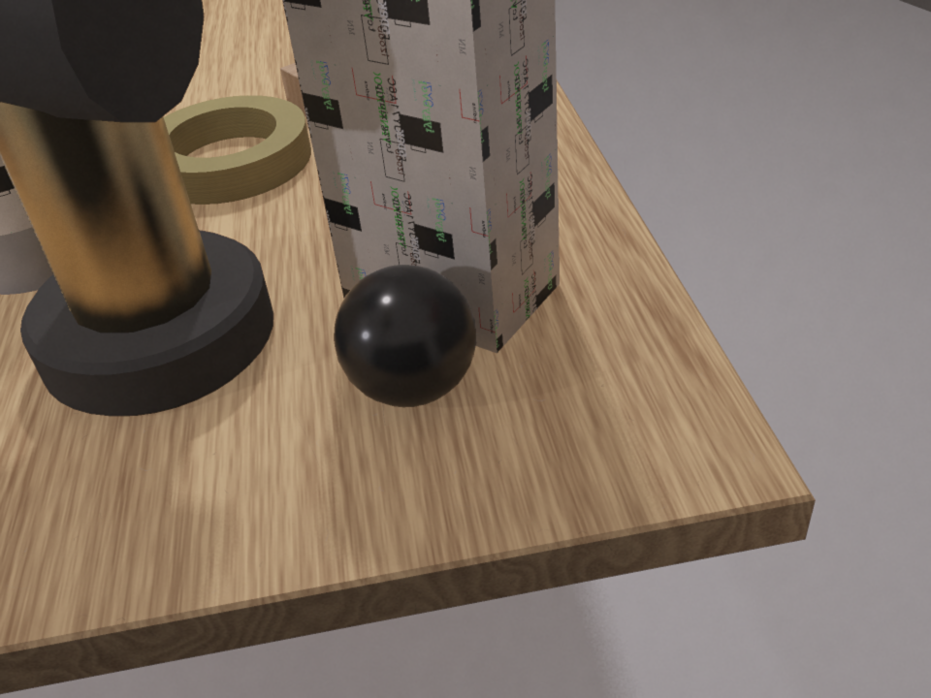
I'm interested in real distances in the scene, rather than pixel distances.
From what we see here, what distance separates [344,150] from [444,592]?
211 millimetres

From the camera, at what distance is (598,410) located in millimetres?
426

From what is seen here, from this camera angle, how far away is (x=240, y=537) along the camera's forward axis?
0.39 meters

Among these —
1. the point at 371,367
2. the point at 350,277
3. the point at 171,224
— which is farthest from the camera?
the point at 350,277

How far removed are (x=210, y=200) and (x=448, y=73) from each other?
0.917ft

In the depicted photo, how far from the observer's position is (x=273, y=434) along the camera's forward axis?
1.415ft

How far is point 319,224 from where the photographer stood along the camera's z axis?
0.57 meters

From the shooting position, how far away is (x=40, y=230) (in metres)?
0.41

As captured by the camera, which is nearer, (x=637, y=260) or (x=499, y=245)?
(x=499, y=245)

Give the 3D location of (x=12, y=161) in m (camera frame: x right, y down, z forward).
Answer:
(-0.195, -0.081, 0.391)

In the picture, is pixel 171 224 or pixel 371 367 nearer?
pixel 371 367

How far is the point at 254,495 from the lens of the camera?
40.2 cm

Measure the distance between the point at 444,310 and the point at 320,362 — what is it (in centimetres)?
9.7

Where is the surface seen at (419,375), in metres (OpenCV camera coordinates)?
(-0.020, 0.012, 0.400)

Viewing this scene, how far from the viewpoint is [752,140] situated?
225.3 centimetres

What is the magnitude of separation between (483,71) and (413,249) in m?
0.11

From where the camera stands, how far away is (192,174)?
591 millimetres

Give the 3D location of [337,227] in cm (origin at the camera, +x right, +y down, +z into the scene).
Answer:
(-6.6, -6.3, 47.4)

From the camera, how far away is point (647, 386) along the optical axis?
43.6 centimetres

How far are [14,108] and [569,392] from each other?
270 mm

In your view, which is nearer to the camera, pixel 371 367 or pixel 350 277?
pixel 371 367

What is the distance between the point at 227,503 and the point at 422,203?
16.3cm

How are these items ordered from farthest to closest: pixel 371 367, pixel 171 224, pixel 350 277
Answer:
pixel 350 277, pixel 171 224, pixel 371 367
